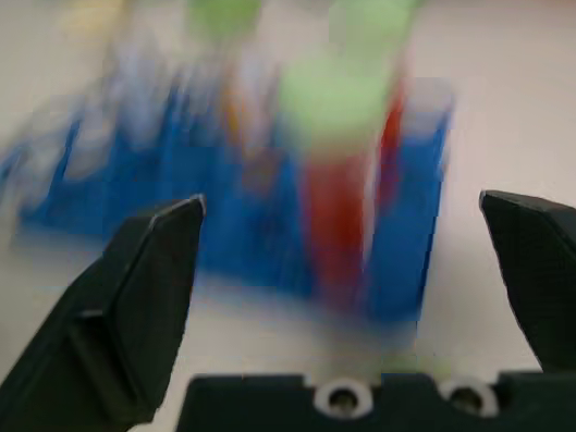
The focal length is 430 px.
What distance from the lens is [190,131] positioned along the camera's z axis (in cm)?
25.0

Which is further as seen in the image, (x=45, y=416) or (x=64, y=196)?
(x=64, y=196)

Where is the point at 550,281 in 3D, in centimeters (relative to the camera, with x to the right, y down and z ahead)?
(4.8, 1.2, 7.6)

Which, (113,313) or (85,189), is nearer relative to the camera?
(113,313)

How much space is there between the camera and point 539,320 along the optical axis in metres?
0.081

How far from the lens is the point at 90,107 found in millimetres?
278

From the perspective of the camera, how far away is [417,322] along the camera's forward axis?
0.193 metres

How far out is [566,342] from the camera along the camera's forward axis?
72 millimetres

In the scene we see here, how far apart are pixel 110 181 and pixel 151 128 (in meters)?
0.042

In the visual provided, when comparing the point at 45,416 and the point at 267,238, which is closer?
the point at 45,416

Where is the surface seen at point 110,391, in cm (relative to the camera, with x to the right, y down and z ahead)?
(-2.7, 2.7, 6.8)

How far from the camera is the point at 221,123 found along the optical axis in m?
0.250

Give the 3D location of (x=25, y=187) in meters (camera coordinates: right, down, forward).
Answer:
(-0.143, -0.016, 0.238)

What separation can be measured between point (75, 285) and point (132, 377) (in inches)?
0.66

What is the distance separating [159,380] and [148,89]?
0.222m

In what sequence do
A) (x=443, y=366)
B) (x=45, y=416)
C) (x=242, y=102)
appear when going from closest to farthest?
1. (x=45, y=416)
2. (x=443, y=366)
3. (x=242, y=102)

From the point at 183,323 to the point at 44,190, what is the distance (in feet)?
0.610

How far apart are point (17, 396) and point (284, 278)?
15.9 centimetres

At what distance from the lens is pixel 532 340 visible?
8.4 centimetres

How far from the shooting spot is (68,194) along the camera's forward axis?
0.761 ft

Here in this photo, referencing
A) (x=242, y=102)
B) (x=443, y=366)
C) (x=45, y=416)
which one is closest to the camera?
(x=45, y=416)

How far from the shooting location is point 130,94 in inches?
10.04
